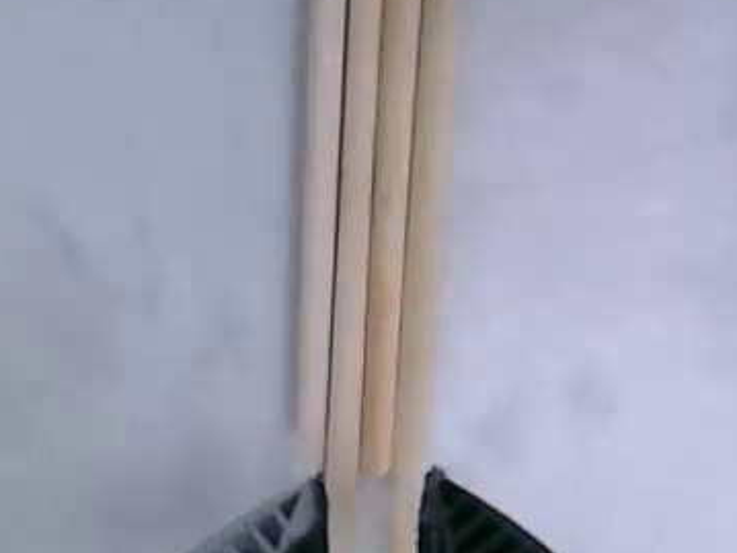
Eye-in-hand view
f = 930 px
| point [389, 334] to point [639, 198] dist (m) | 0.05 |
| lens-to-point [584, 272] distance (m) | 0.15 |
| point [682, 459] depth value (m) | 0.16 |
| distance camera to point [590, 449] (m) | 0.16 |
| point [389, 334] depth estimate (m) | 0.16 |
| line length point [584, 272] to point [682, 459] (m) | 0.04 |
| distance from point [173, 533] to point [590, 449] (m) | 0.08 |
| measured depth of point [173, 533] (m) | 0.17 |
